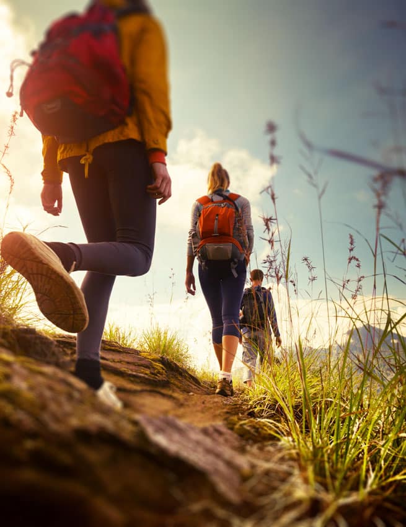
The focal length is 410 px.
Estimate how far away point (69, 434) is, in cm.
100.3
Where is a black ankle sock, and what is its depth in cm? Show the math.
Pixel: (89, 372)
Edge pixels: (79, 359), (100, 386)
Span in the image = √((100 − 79)² + (386 − 359)²) = 34 px
Actual span ≈ 12.2 cm
Distance from the camera = focal length × actual span ÷ span in the image = 410 × 12.2 ÷ 34 = 147.1 cm
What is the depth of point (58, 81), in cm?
141.4
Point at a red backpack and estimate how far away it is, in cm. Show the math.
Pixel: (220, 229)
Edge pixels: (219, 259), (220, 193)
Span in the image = √((220 − 219)² + (259 − 193)²) = 66 px
Actual span ≈ 45.3 cm
Distance from the camera = focal length × actual span ÷ span in the image = 410 × 45.3 ÷ 66 = 281.4 cm
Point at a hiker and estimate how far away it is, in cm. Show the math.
Pixel: (220, 265)
Edge pixels: (216, 162), (225, 395)
Span in the image = √((225 − 216)² + (395 − 162)²) = 233 px
Actual span ≈ 159.5 cm
Distance from the camera = focal length × actual span ÷ span in the image = 410 × 159.5 ÷ 233 = 280.7 cm
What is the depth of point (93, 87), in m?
1.402
